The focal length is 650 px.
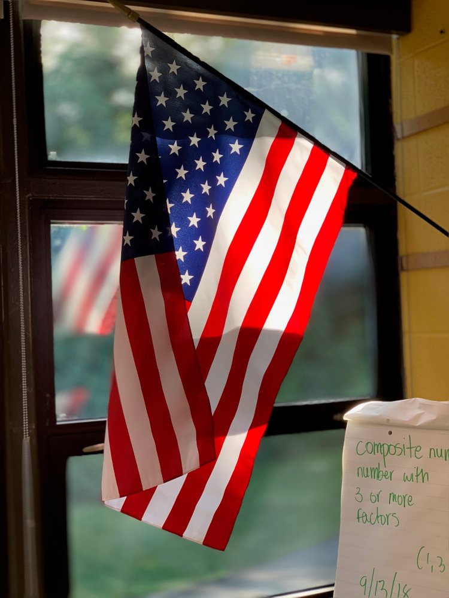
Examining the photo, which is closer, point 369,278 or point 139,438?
point 139,438

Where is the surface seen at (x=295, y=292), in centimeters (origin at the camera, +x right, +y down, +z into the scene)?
(16, -1, 146)

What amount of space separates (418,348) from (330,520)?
66cm

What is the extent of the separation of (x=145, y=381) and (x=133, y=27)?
1.18m

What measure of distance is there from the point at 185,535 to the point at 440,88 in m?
1.60

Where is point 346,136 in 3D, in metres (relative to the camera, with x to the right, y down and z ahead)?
(0.43, -0.57, 2.31)

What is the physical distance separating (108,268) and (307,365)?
748 millimetres

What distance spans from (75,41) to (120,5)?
783mm

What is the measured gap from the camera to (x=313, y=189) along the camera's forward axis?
1.49 m

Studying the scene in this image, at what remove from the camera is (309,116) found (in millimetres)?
2242

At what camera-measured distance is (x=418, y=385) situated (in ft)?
7.33

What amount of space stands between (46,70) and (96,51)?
17cm

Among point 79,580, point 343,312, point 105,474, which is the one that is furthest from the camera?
point 343,312

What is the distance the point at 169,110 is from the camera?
4.51ft

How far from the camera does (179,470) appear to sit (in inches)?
51.3

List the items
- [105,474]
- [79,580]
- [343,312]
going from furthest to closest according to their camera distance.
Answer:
1. [343,312]
2. [79,580]
3. [105,474]

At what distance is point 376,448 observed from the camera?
5.24ft

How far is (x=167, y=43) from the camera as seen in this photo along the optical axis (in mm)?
1376

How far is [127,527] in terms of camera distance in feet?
6.53

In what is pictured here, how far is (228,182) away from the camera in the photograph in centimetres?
143

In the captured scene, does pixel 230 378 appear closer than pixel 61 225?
Yes

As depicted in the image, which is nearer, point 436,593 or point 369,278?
point 436,593

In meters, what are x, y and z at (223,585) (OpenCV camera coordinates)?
(0.00, 0.91, 2.07)
